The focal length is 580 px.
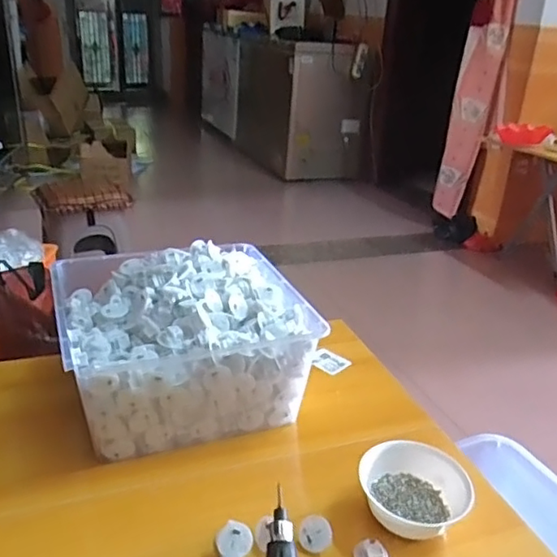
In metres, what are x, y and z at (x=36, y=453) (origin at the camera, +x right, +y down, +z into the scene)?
(-0.289, 0.209, 0.696)

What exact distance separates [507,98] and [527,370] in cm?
110.6

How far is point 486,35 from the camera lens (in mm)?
2209

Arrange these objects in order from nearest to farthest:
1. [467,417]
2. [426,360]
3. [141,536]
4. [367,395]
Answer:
[141,536] < [367,395] < [467,417] < [426,360]

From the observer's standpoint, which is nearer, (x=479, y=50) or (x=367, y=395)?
(x=367, y=395)

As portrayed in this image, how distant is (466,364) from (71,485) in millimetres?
1522

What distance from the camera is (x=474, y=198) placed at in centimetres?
247.3

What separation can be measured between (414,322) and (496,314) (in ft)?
0.97

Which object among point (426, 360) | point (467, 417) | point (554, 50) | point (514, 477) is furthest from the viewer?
point (554, 50)

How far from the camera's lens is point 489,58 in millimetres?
2234

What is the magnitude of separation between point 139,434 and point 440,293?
6.080ft

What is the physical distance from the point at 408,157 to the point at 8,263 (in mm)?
2036

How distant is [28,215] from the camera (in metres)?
2.69

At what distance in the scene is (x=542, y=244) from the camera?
2.24 meters

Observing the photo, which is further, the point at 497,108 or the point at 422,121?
the point at 422,121

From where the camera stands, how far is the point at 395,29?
2700 millimetres

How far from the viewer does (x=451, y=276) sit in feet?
7.84

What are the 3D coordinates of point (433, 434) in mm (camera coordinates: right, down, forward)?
(198, 200, 745)

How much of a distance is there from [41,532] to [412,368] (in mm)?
1596

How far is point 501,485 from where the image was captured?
105.1 cm

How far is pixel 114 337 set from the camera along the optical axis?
27.82 inches

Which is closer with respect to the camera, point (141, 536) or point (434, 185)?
point (141, 536)

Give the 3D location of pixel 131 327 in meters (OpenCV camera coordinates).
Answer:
(-0.182, 0.061, 0.721)
